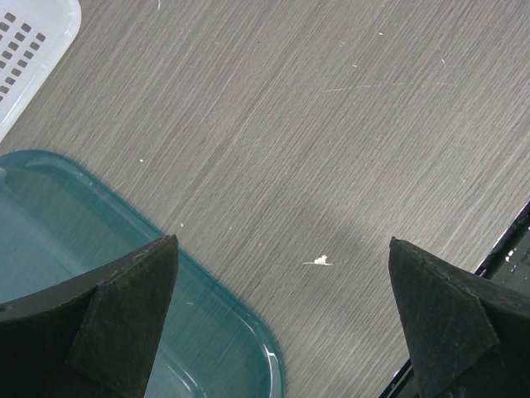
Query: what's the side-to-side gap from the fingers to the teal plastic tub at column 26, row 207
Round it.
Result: 0.25 meters left
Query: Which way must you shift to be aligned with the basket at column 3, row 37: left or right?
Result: left
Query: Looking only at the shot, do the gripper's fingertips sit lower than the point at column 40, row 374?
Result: no
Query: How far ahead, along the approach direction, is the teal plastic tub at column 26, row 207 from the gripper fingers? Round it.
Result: 0.13 meters
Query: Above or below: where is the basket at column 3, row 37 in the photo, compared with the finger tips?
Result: above
